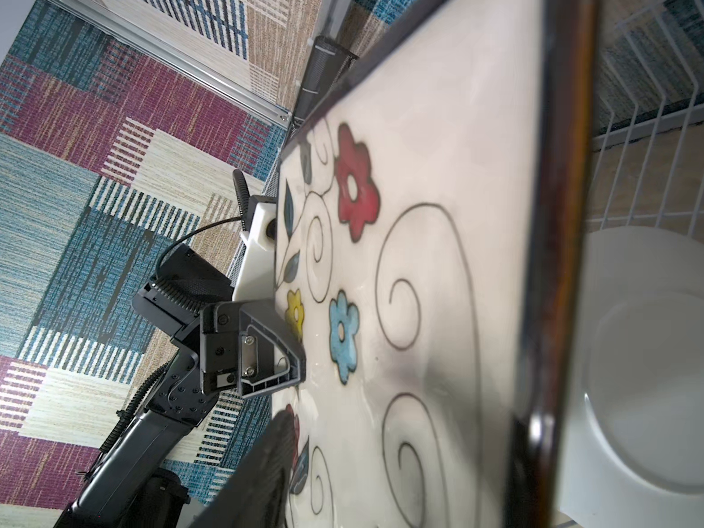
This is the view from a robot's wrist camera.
To land on the round white plate at (679, 422), should the dish rack at (697, 138) move up or down on screen?
Answer: down
Looking at this shot, are the fingertips on the left side of the round white plate at (679, 422)? True or false?
Answer: true
hey, quick one: if someone slid the round white plate at (679, 422) over to the dish rack at (697, 138), would it be getting closer to the camera or farther from it?
Answer: farther
Along the horizontal axis, is the dish rack at (697, 138) left of the end effector? True or false?
Answer: false
